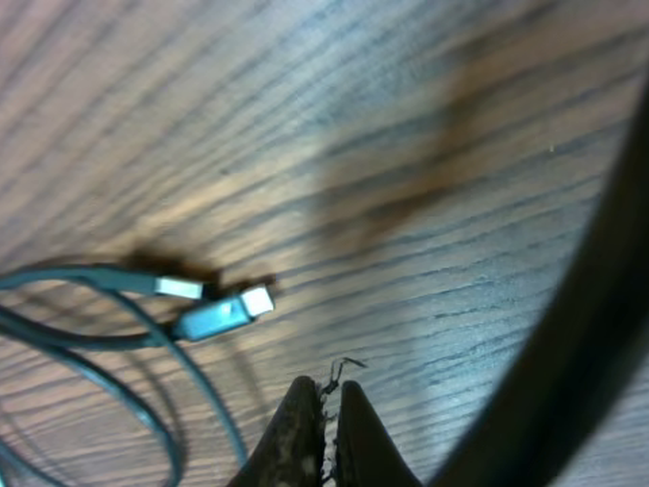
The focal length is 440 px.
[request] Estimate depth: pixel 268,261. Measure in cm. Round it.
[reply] 13 centimetres
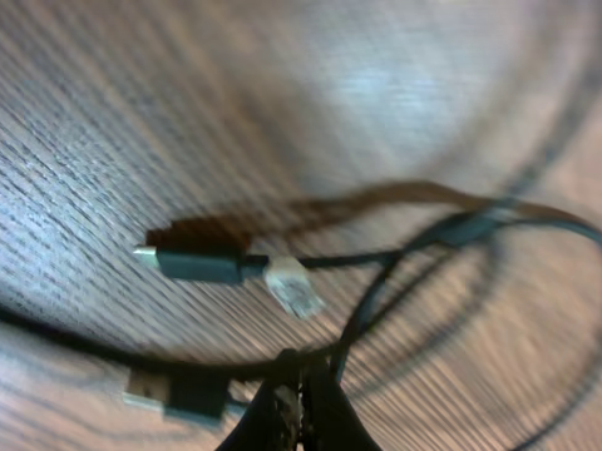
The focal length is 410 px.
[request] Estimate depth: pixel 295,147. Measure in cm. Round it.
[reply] 10 centimetres
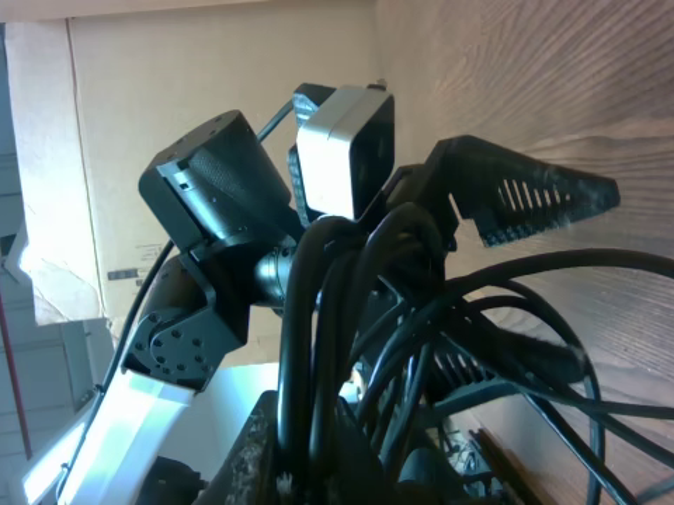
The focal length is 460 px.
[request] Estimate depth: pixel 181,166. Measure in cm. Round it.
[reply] 23 centimetres
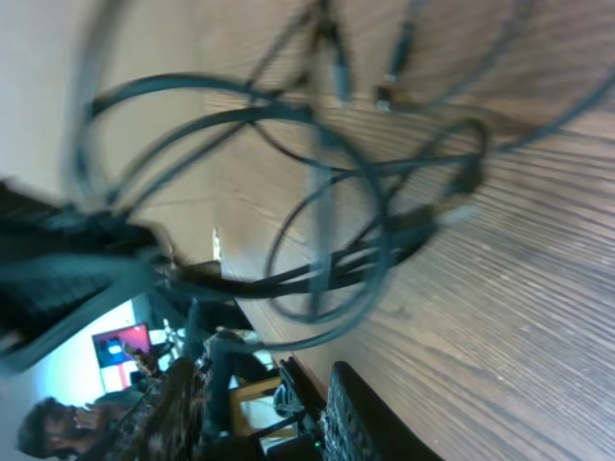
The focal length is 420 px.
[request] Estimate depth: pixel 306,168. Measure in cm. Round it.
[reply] 45 centimetres
